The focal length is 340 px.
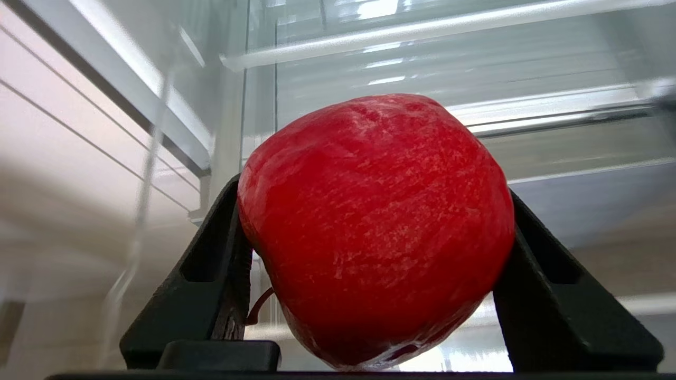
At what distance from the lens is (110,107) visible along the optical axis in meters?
0.375

